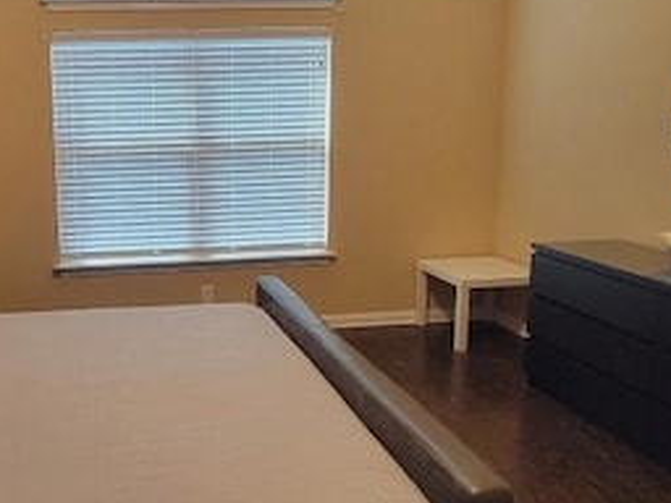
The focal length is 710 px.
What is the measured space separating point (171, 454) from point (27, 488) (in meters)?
0.37

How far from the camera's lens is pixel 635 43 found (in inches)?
147

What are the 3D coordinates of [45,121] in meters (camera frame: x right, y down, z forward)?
(-1.63, -0.73, 3.68)

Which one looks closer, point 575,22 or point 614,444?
point 614,444

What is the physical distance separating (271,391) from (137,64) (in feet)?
7.83

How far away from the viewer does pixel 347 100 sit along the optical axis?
14.2 ft

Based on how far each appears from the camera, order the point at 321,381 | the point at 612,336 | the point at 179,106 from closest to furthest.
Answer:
1. the point at 321,381
2. the point at 612,336
3. the point at 179,106

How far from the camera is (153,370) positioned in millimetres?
2342

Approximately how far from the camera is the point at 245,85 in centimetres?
409

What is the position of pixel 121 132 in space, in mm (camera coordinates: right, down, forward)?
(-1249, -695, 3903)

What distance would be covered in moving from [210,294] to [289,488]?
2665 millimetres

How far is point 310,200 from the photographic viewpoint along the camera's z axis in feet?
14.5

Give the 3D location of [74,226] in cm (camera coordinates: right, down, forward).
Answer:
(-154, -14, 391)

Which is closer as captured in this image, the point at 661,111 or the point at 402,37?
the point at 661,111

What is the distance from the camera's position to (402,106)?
446cm

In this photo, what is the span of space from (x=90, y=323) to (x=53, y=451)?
1079 mm

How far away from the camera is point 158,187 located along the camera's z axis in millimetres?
4055

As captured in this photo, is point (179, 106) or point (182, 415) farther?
point (179, 106)

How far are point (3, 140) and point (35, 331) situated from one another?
4.95 feet

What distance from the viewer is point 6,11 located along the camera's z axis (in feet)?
11.5

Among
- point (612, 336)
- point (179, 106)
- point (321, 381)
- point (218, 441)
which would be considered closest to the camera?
point (218, 441)

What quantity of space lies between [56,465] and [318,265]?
9.49ft

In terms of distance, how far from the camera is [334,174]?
14.4 ft
